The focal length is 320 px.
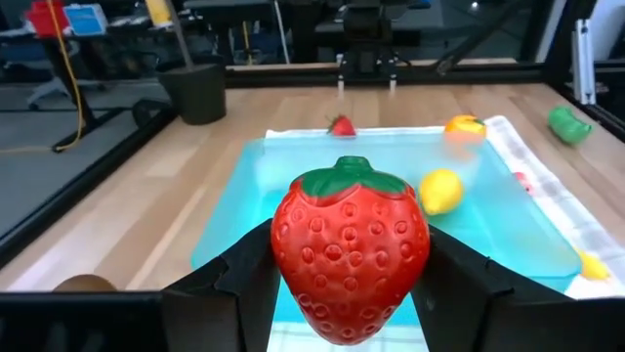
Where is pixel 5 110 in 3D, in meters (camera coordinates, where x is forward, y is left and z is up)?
(2.950, 2.918, 0.653)

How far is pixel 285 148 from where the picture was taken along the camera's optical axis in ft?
1.17

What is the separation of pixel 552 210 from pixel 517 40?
11.912 feet

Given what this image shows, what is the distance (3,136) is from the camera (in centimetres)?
247.3

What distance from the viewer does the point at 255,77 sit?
72.4 centimetres

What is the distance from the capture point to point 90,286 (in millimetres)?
240

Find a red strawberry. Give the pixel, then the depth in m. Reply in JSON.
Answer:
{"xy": [349, 248], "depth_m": 0.068}

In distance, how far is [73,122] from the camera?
2612 millimetres

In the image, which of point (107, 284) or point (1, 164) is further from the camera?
point (1, 164)

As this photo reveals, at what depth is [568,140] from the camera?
429 millimetres

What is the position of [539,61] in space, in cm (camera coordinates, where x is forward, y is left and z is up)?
(64.5, -46.3, 24.4)

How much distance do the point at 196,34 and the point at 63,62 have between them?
1829 millimetres

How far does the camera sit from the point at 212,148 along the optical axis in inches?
19.53

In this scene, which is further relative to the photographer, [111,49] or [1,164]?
[111,49]

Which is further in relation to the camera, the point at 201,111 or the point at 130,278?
the point at 201,111

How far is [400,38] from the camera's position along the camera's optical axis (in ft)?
2.92

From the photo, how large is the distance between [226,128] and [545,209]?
470 millimetres

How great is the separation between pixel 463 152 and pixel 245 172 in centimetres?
23.4
